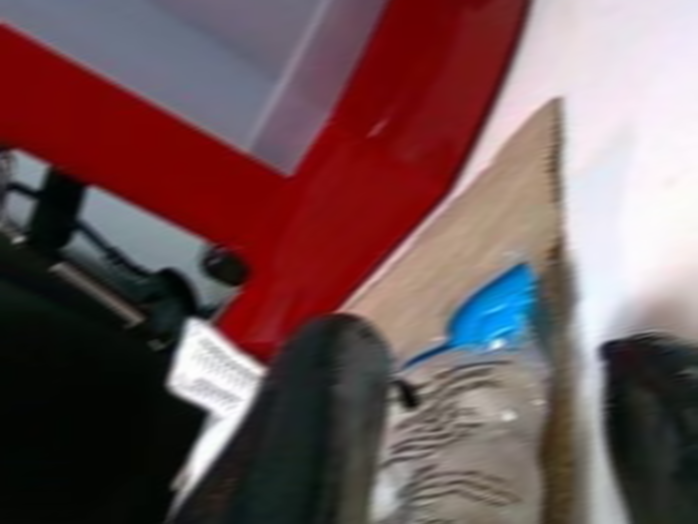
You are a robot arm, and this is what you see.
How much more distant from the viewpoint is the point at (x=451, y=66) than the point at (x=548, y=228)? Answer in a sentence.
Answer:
Depth difference is 9.7cm.
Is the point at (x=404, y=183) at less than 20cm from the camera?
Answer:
no
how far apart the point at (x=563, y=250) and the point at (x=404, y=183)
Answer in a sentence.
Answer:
I get 11.8cm.
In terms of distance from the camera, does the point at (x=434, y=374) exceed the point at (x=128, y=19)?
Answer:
no
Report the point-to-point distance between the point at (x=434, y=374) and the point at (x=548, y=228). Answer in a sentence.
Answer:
My estimate is 5.1cm.
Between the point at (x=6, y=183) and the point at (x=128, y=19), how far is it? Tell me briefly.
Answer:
Close to 17.2cm.
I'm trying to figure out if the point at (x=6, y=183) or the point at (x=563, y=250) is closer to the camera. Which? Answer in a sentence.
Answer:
Pretty sure it's the point at (x=563, y=250).
